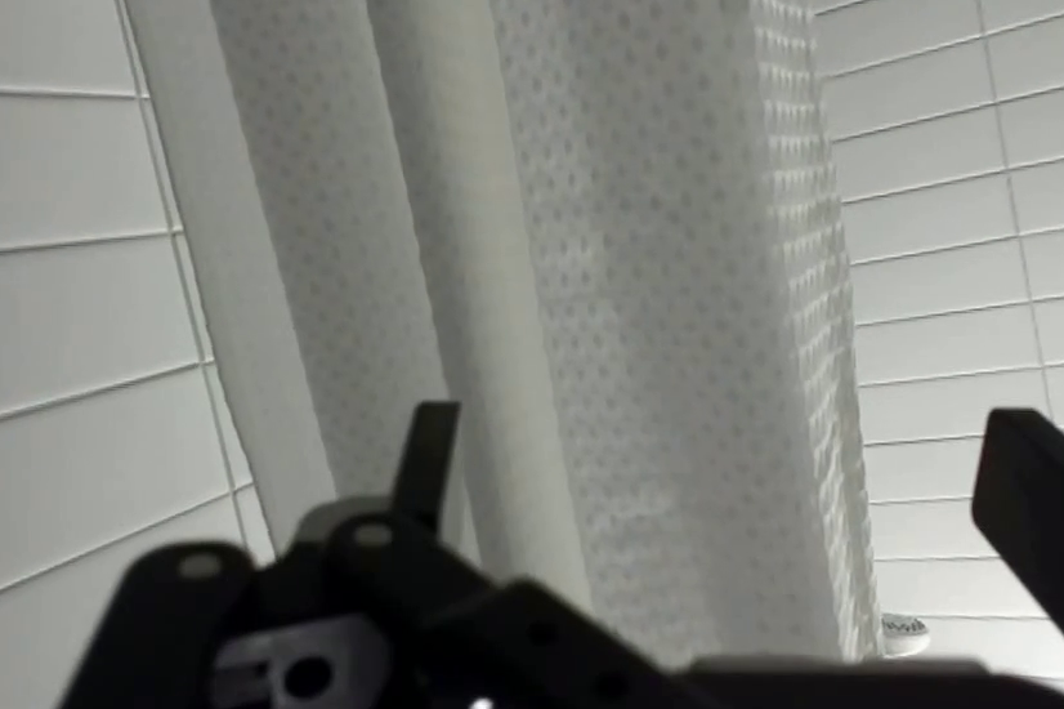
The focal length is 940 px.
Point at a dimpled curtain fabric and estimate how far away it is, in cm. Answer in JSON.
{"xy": [491, 49], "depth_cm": 27.8}
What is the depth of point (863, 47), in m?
1.120
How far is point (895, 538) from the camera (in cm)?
124.1
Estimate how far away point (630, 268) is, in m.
0.259
